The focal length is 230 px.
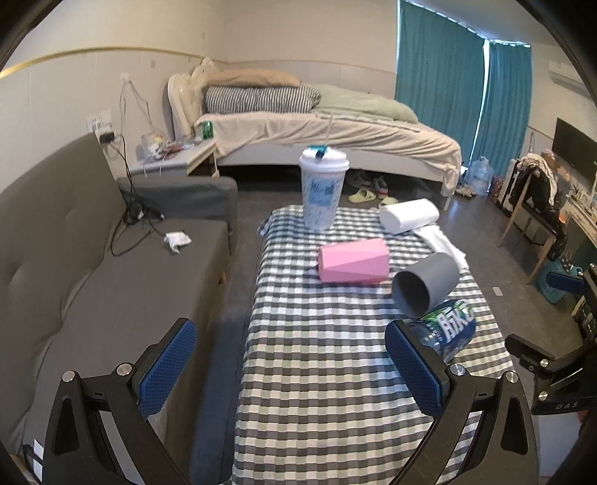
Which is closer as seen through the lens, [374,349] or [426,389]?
[426,389]

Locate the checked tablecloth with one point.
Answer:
(317, 373)

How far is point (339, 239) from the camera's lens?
1.369 feet

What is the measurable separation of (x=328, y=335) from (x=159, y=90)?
164.3 cm

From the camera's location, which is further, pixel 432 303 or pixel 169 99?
pixel 169 99

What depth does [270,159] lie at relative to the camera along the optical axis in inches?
56.89

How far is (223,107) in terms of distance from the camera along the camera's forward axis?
4.408 ft

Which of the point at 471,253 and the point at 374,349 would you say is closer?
the point at 374,349

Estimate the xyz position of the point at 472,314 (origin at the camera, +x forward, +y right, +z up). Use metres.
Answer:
(0.207, 0.222, -0.072)

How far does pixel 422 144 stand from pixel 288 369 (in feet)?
5.479

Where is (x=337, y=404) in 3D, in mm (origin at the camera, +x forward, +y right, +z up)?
(202, 50, -158)

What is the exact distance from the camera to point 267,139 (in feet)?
4.490

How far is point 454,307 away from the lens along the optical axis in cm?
22.0

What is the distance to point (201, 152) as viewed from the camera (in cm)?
105.1

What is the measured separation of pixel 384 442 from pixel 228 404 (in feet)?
1.991

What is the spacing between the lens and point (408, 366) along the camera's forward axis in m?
0.081

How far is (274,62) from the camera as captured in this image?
204.9cm

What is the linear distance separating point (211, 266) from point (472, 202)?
2.553 meters
